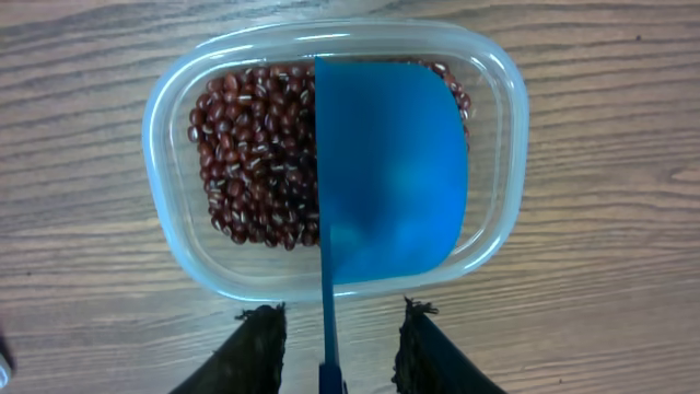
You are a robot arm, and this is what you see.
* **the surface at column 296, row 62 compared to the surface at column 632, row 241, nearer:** surface at column 296, row 62
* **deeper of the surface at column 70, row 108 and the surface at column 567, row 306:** surface at column 567, row 306
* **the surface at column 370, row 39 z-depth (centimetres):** 13.8
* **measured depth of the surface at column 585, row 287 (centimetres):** 27.9
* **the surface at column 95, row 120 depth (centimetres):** 19.7
